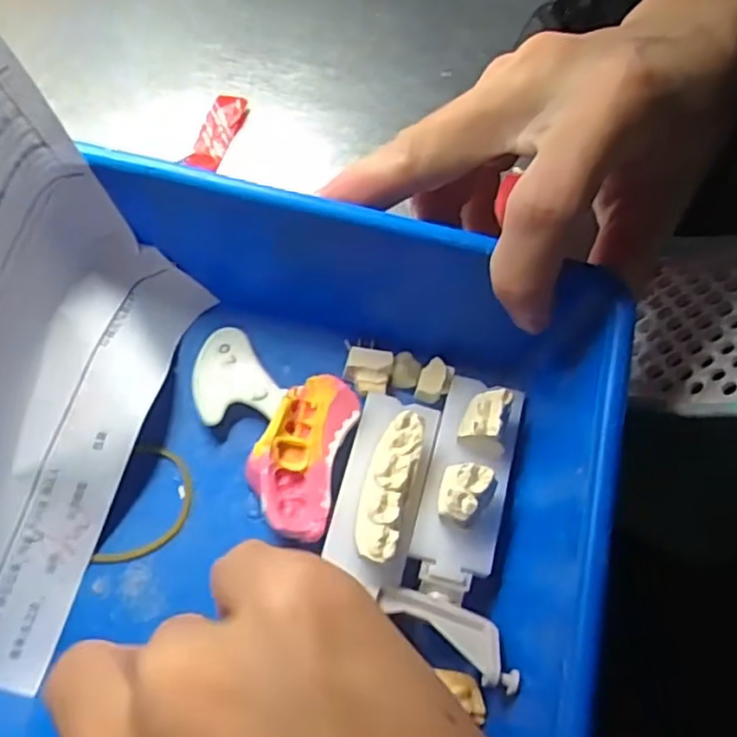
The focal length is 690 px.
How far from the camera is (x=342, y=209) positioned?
0.620 feet

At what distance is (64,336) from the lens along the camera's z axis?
214 millimetres

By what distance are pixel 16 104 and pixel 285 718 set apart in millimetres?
157

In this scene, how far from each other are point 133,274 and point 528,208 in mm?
130

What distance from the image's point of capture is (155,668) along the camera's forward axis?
112 millimetres

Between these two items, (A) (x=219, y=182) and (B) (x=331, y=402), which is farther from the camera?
(B) (x=331, y=402)

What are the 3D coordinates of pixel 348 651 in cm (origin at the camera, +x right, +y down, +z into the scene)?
(-0.3, 4.7, 11.3)

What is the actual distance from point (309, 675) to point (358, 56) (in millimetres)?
270

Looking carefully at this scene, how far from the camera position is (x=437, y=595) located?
20.3 cm

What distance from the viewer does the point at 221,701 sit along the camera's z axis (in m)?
0.11

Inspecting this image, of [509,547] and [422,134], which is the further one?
[509,547]

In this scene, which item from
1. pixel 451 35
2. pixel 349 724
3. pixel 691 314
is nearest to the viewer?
pixel 349 724

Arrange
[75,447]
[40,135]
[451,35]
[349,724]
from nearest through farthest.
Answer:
1. [349,724]
2. [40,135]
3. [75,447]
4. [451,35]

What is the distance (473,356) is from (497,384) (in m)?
0.01

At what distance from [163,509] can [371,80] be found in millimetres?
201

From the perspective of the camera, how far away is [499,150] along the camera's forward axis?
191 mm

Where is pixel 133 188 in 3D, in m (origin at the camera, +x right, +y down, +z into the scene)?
(-0.066, -0.051, 0.194)

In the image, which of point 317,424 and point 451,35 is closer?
point 317,424

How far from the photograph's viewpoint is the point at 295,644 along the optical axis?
0.11 metres

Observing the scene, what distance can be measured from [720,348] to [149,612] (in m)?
0.19

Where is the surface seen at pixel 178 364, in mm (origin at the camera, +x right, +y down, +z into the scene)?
(-65, -1, 234)

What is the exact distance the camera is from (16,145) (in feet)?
0.59

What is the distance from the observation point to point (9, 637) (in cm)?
19.8
